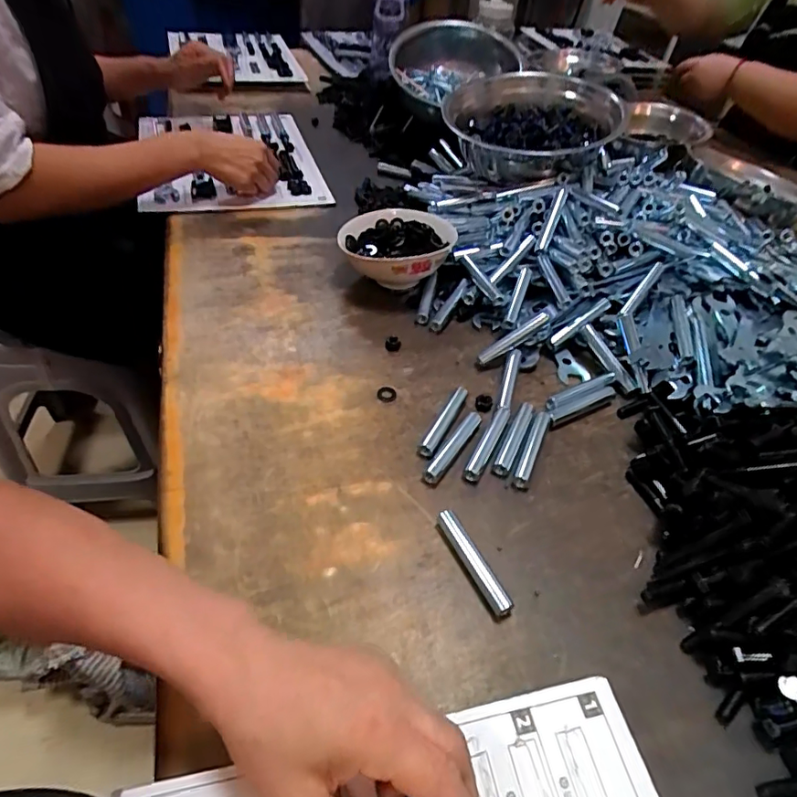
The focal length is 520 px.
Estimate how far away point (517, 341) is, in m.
0.565
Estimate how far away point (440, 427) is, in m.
0.492
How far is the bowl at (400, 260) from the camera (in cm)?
65.5
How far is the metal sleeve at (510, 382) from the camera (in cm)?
54.3
